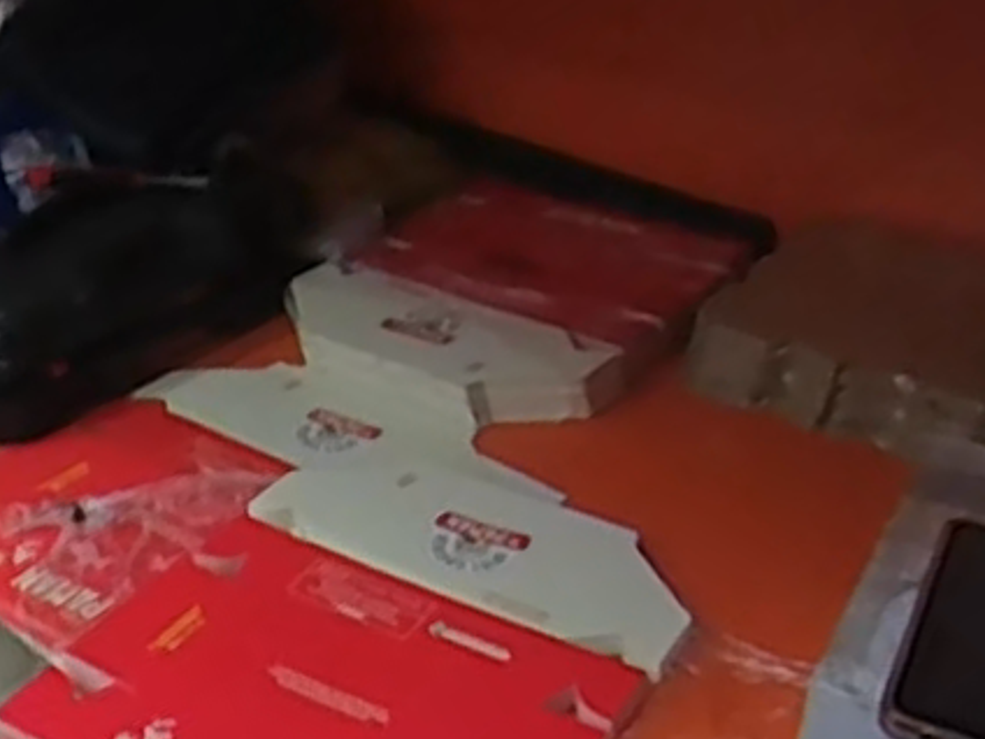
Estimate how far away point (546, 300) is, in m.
1.115
